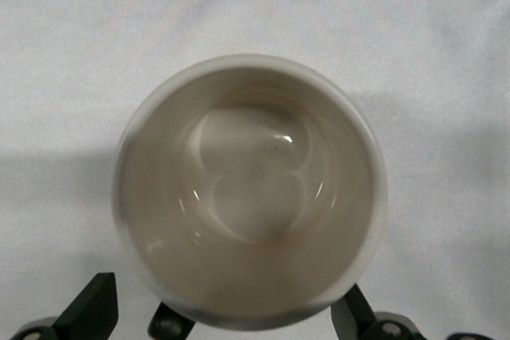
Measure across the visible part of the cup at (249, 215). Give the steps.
Actual size ≈ 13.1 cm
Edges: (249, 55), (249, 329)
Size in the image = 329 - 55 = 274 px
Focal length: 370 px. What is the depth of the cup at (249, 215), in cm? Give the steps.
Distance from the camera = focal length · actual size / size in the image = 370 · 13.1 / 274 = 17.7 cm
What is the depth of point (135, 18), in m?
0.206
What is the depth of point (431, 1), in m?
0.192
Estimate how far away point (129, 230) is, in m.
0.146
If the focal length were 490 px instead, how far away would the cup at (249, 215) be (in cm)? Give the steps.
Distance from the camera = focal length · actual size / size in the image = 490 · 13.1 / 274 = 23.4 cm
